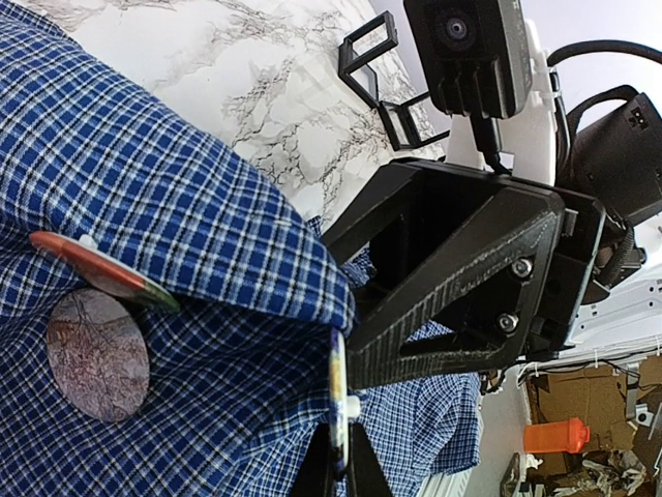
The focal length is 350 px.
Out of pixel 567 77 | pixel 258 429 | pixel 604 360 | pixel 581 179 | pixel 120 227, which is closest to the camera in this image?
pixel 120 227

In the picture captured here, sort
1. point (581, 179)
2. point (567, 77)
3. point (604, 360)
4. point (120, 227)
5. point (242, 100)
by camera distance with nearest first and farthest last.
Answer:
point (120, 227) → point (581, 179) → point (242, 100) → point (567, 77) → point (604, 360)

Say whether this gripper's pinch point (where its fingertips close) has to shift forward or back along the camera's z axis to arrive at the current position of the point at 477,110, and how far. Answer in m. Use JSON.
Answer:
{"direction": "forward", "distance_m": 0.020}

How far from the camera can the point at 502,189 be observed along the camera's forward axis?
0.358ft

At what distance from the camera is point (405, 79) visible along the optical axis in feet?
1.84

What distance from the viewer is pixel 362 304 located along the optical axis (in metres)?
0.13

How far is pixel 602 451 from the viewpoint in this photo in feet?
6.76

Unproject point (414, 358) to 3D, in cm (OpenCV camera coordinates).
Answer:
(2.1, 2.9, 9.3)

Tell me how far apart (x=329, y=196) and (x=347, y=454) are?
24.5 centimetres

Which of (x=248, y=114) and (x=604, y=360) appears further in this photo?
(x=604, y=360)

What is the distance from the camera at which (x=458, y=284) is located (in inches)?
3.55

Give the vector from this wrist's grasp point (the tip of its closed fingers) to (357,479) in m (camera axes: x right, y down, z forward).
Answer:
(0.003, -0.006, -0.030)

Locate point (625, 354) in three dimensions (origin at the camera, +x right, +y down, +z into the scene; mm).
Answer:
(653, 226, 585)

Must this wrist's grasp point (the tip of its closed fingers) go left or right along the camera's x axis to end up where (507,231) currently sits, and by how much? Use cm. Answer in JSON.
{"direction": "right", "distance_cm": 4.9}

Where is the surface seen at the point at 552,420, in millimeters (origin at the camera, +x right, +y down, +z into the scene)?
(1639, 1263, 2112)

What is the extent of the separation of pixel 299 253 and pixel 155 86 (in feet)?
0.56

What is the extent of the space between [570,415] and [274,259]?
289.4 centimetres

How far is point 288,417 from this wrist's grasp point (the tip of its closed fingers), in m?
0.02

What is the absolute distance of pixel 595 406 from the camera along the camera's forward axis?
6.286 ft

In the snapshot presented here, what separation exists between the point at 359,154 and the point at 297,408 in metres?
0.30

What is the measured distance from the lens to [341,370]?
0.08m

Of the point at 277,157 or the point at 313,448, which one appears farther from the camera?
the point at 277,157

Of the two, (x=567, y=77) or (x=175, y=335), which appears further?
(x=567, y=77)

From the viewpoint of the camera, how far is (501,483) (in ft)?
1.69

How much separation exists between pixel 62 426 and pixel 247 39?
0.30 m

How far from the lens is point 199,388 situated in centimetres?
10.9

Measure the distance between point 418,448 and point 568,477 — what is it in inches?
128.19
